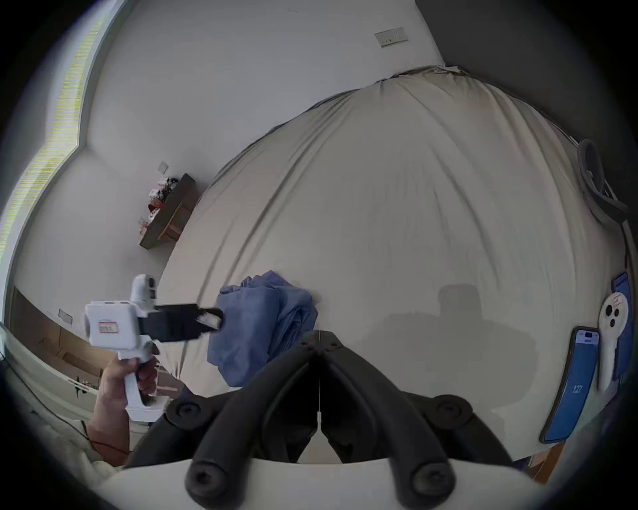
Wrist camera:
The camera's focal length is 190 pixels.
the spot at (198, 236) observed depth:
79.9 centimetres.
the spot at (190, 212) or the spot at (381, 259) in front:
The spot at (381, 259).
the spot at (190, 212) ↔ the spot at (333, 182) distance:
182.4 centimetres.
